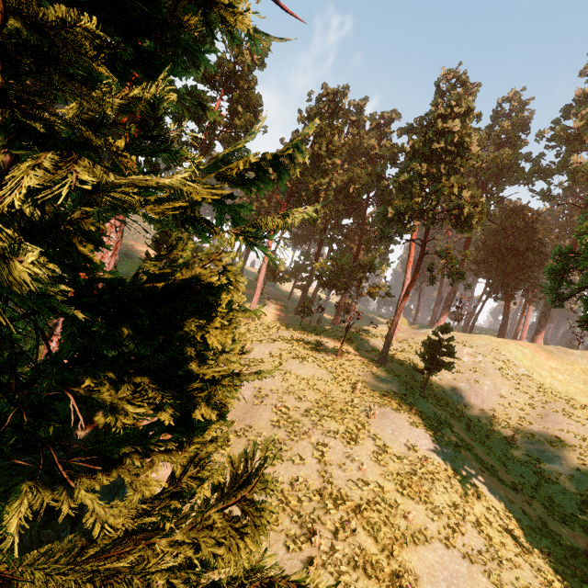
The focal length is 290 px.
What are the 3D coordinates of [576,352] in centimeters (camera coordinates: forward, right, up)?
(3488, 3351, -692)

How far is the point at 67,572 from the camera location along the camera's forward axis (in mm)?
3412

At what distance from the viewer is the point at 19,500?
3652mm

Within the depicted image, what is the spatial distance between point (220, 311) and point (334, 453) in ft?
38.2

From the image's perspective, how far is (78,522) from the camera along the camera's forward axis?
10.1 meters

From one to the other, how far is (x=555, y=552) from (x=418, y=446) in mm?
6425

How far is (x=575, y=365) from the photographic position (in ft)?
108

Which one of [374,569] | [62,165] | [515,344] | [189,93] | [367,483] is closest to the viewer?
[62,165]

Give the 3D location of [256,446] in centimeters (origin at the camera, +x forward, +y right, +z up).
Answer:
(521, -66, -271)

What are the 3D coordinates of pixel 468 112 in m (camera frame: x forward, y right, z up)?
(24.78, 14.68, 15.29)

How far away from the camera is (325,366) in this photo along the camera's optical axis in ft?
72.0

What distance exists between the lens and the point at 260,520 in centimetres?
383

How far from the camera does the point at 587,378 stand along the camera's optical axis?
31312 mm

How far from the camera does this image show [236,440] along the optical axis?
48.7ft

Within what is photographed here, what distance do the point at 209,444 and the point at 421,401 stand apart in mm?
19226

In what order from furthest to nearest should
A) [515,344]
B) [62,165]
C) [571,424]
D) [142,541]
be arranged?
1. [515,344]
2. [571,424]
3. [142,541]
4. [62,165]

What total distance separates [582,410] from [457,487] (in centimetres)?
2114

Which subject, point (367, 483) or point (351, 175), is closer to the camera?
point (367, 483)

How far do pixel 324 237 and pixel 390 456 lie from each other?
35834mm

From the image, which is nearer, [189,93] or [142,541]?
[142,541]

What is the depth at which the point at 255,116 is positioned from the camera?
37.1 metres

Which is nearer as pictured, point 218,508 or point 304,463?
point 218,508

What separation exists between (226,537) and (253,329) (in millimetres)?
28803
